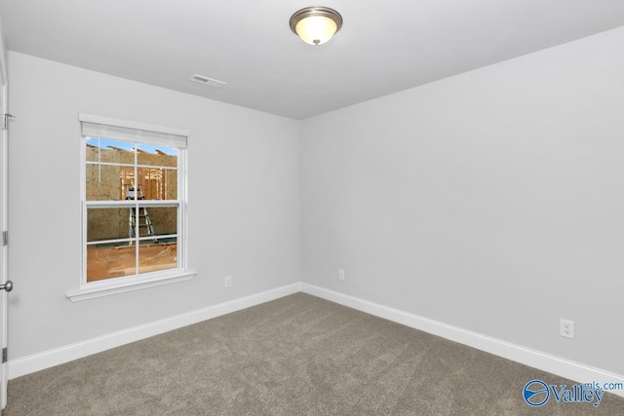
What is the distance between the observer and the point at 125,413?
1.94 metres

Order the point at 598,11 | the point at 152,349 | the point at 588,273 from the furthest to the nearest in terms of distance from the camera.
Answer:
the point at 152,349 → the point at 588,273 → the point at 598,11

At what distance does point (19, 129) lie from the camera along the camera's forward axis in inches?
93.1

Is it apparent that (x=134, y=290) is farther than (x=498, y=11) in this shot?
Yes

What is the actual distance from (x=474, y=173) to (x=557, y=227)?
2.38 feet

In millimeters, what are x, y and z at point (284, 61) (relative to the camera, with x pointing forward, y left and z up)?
(2551, 224, 1179)

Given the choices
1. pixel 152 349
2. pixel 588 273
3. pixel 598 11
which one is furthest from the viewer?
pixel 152 349

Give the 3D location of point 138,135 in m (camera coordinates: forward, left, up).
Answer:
(2.97, 1.62, 0.68)

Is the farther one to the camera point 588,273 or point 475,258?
point 475,258

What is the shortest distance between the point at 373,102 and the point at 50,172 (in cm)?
306

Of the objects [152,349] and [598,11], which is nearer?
[598,11]

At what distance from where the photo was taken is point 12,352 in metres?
2.34

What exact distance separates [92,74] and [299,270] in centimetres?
315

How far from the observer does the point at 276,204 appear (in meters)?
4.14

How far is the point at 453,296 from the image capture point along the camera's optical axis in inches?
115

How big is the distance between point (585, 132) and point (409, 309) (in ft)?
6.83

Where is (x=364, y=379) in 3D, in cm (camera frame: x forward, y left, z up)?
(229, -38, -124)

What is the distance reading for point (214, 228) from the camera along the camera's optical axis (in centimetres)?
351

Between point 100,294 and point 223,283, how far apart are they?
1.20 m

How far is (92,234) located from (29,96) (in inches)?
45.7

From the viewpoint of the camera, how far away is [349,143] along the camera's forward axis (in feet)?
12.3

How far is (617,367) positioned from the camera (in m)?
2.13

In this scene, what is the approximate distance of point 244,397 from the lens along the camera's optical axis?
2.10 m
